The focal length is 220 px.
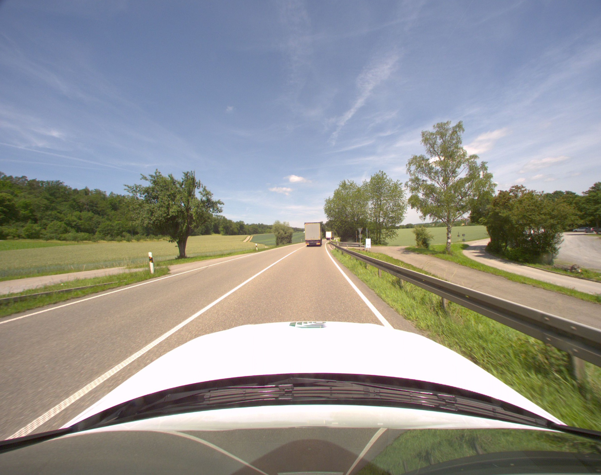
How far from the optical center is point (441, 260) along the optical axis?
76.1 feet

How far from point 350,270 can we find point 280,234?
65109mm

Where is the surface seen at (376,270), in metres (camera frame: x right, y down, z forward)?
(2.99, 1.43, 9.39)

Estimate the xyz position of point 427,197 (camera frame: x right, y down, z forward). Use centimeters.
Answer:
(1606, -501, 2930)

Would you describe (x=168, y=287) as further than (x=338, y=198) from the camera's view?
No

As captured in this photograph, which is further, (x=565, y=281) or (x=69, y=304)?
(x=565, y=281)

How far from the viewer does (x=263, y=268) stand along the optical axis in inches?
456

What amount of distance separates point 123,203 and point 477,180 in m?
41.1

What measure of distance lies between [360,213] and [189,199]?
3248 centimetres

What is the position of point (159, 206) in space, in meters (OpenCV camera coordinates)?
(-16.81, -3.40, 26.07)

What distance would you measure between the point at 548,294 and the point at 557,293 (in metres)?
0.56

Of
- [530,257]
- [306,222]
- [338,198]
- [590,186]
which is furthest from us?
[590,186]

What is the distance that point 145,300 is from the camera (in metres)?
5.73

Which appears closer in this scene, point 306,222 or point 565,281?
point 565,281

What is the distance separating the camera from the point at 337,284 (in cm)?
731

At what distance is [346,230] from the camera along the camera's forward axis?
4995 cm

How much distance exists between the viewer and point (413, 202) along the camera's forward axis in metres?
26.1

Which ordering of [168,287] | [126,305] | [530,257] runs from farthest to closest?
[530,257], [168,287], [126,305]

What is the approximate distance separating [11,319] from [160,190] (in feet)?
89.0

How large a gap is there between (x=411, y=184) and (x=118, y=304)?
30.5m

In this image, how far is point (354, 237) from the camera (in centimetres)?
4769

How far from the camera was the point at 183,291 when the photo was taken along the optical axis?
6836 millimetres

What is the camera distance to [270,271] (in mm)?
10501
